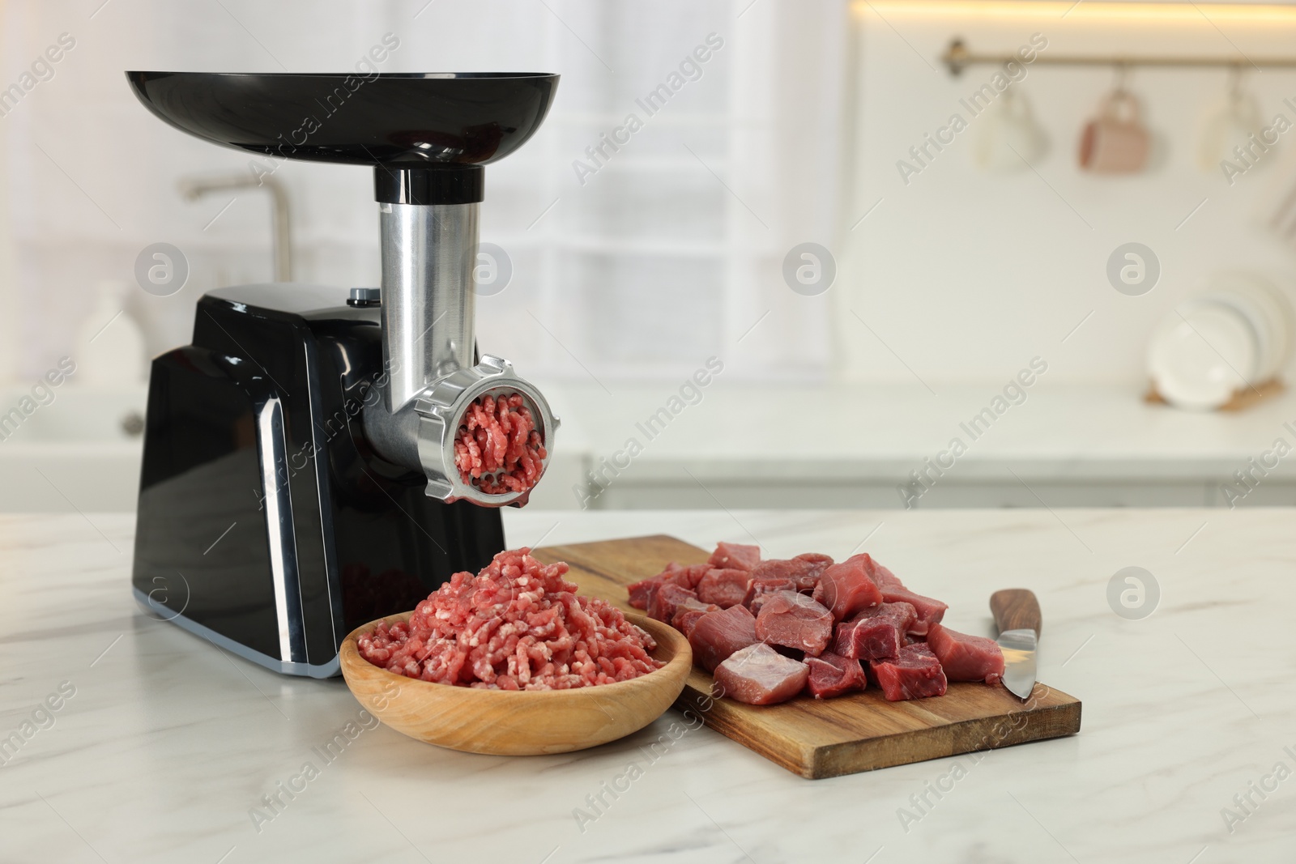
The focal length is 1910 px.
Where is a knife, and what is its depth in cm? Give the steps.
Position in the image: (1017, 637)
Endpoints: (1014, 589), (1023, 699)
Span in pixels = √((1023 − 1014)² + (699 − 589)²) = 110 px
Actual span ≈ 7.0 cm
Depth = focal length × actual span / span in pixels = 1910 × 7.0 / 110 = 121.5 cm
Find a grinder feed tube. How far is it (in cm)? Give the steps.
Position in the image: (437, 350)
Endpoints: (408, 168), (483, 505)
Span in pixels = √((483 − 408)² + (505 − 168)²) = 345 px
Actual span ≈ 20.3 cm
Depth = focal length × actual span / span in pixels = 1910 × 20.3 / 345 = 112.4 cm
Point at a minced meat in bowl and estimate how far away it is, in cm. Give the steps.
Position in the image: (512, 634)
Endpoints: (362, 634), (654, 641)
Span in pixels = √((654 − 362)² + (641 − 634)²) = 292 px
Actual span ≈ 16.5 cm
Depth = focal length × actual span / span in pixels = 1910 × 16.5 / 292 = 107.9 cm
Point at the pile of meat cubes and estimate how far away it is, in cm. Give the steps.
Position in the image: (813, 628)
Endpoints: (632, 595), (1002, 662)
Span in pixels = √((1002 − 632)² + (662 − 595)²) = 376 px
Actual span ≈ 22.7 cm
Depth = focal length × actual span / span in pixels = 1910 × 22.7 / 376 = 115.3 cm
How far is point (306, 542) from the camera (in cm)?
116.5
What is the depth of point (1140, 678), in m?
1.186
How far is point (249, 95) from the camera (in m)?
1.067
